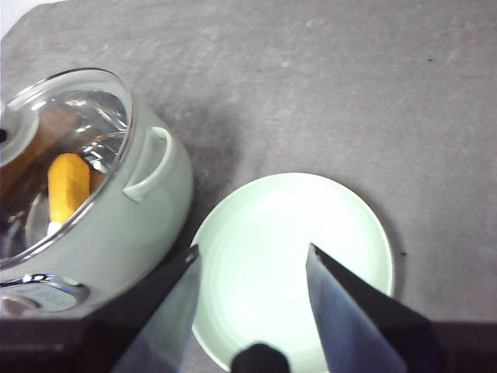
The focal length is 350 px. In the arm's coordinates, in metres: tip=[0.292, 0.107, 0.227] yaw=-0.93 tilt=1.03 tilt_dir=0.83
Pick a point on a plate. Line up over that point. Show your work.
Plate: at (349, 225)
Spot straight below the gripper: (325, 359)
Error right in the picture ≈ 0.039 m
Error up in the picture ≈ 0.112 m
Picture right, in the arm's axes = (cos(yaw), sin(yaw)) = (cos(-0.93), sin(-0.93)) = (0.598, -0.802)
Picture up, in the arm's axes = (-sin(yaw), cos(yaw)) = (0.802, 0.598)
Move = error right × picture right + error up × picture up = 0.039 × (0.598, -0.802) + 0.112 × (0.802, 0.598) = (0.113, 0.036) m
Goal = tip + move = (0.292, 0.107) + (0.113, 0.036) = (0.405, 0.143) m
Length of the move = √(0.113² + 0.036²) = 0.119 m
Lined up already (within 0.02 m)? 0.119 ≥ 0.02, so no
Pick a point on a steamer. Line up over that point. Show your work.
Steamer: at (148, 202)
Spot straight below the gripper: (325, 359)
Error right in the picture ≈ -0.142 m
Error up in the picture ≈ 0.127 m
Picture right, in the arm's axes = (cos(yaw), sin(yaw)) = (cos(-0.93), sin(-0.93)) = (0.598, -0.802)
Picture up, in the arm's axes = (-sin(yaw), cos(yaw)) = (0.802, 0.598)
Move = error right × picture right + error up × picture up = -0.142 × (0.598, -0.802) + 0.127 × (0.802, 0.598) = (0.017, 0.190) m
Goal = tip + move = (0.292, 0.107) + (0.017, 0.190) = (0.309, 0.297) m
Length of the move = √(0.017² + 0.190²) = 0.191 m
Lined up already (within 0.02 m)? 0.191 ≥ 0.02, so no
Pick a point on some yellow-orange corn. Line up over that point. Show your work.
Yellow-orange corn: at (66, 186)
Spot straight below the gripper: (325, 359)
Error right in the picture ≈ -0.257 m
Error up in the picture ≈ 0.173 m
Picture right, in the arm's axes = (cos(yaw), sin(yaw)) = (cos(-0.93), sin(-0.93)) = (0.598, -0.802)
Picture up, in the arm's axes = (-sin(yaw), cos(yaw)) = (0.802, 0.598)
Move = error right × picture right + error up × picture up = -0.257 × (0.598, -0.802) + 0.173 × (0.802, 0.598) = (-0.015, 0.310) m
Goal = tip + move = (0.292, 0.107) + (-0.015, 0.310) = (0.277, 0.417) m
Length of the move = √((-0.015)² + 0.310²) = 0.310 m
Lined up already (within 0.02 m)? 0.310 ≥ 0.02, so no
